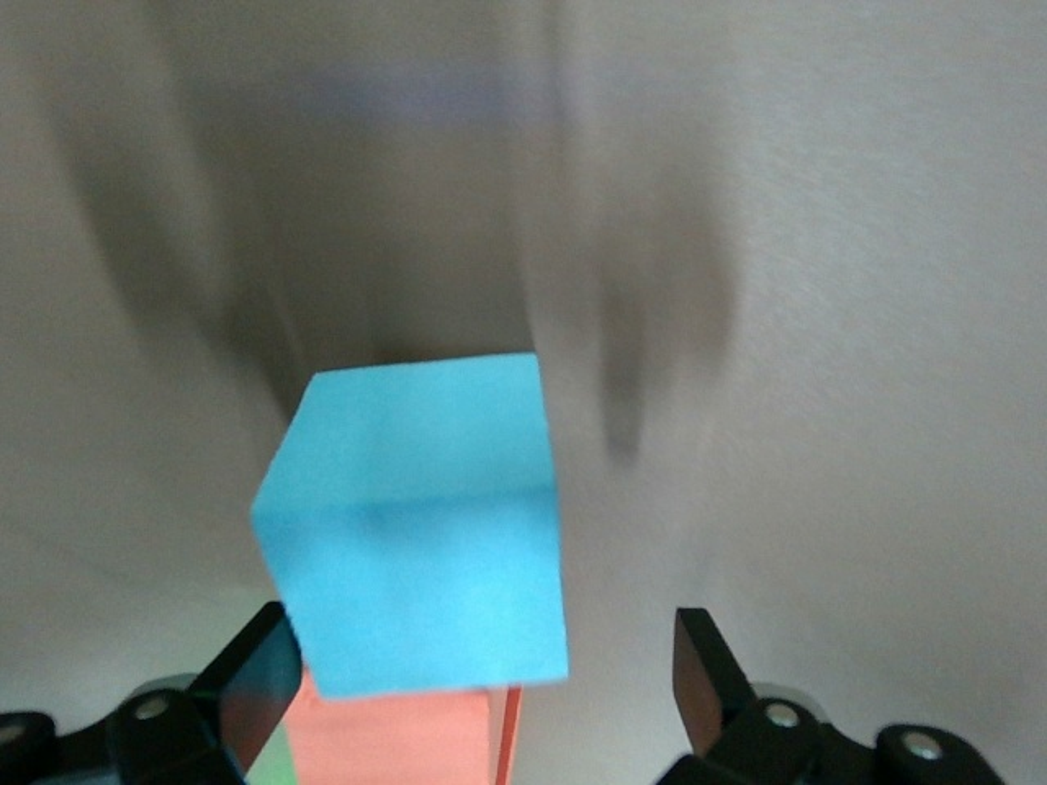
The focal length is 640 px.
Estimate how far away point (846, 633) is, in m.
0.203
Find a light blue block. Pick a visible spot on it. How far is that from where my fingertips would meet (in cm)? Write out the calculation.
Where the fingertips would meet: pixel (488, 639), depth ≈ 16.4 cm
Light blue block: pixel (404, 515), depth ≈ 11.7 cm
Forward = object depth - fingertip depth = 11.7 - 16.4 = -4.7 cm
Right of the fingertips ≈ -1.3 cm
Down from the fingertips ≈ -4.1 cm
Distance = √(forward² + right² + down²) = √((-4.7)² + (-1.3)² + (-4.1)²) = 6.4 cm
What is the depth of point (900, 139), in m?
0.131
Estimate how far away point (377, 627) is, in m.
0.131
